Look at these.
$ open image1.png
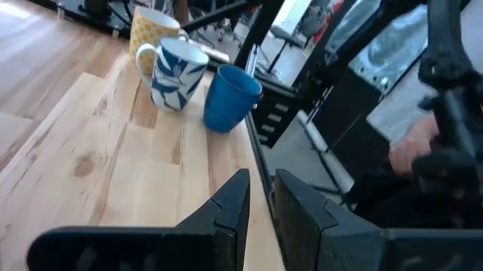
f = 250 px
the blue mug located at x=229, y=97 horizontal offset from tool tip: 3 cm left
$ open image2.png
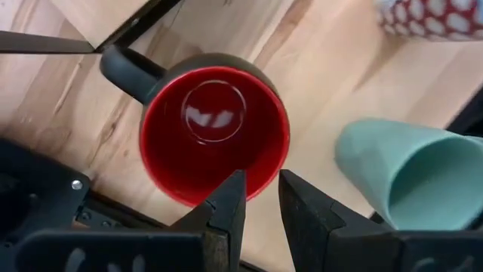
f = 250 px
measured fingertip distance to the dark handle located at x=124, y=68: 10 cm
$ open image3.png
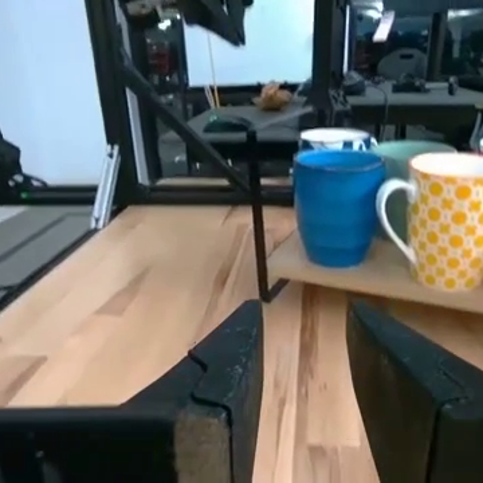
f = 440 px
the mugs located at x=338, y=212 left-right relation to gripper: Right
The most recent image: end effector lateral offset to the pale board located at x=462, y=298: 15 cm right
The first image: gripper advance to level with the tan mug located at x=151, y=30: 39 cm
